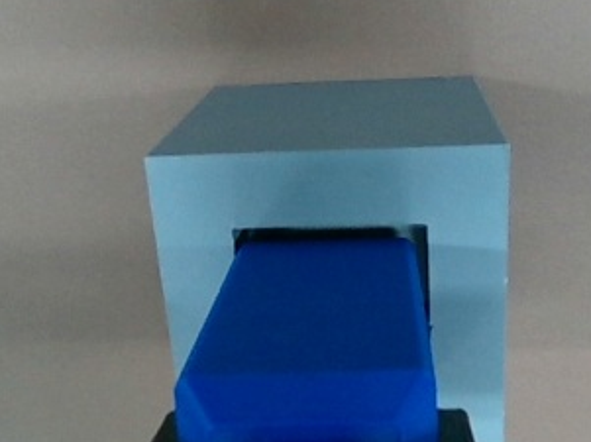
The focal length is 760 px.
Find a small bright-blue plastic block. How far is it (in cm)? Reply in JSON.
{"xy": [307, 384], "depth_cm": 13.6}
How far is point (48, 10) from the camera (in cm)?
25.3
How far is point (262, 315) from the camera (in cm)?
15.9
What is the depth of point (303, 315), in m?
0.159
